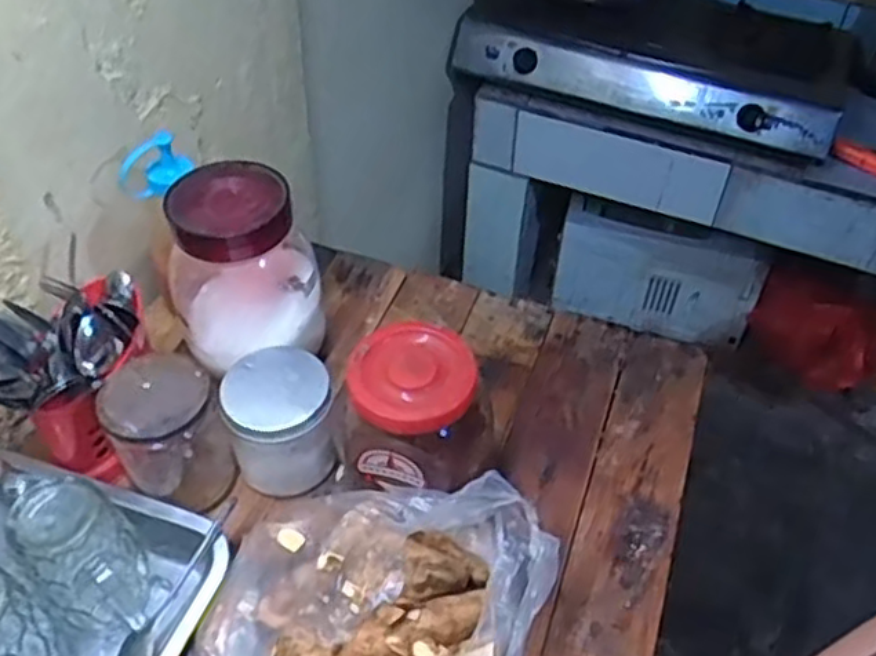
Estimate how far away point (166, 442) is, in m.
0.638
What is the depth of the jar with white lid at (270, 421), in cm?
71.1
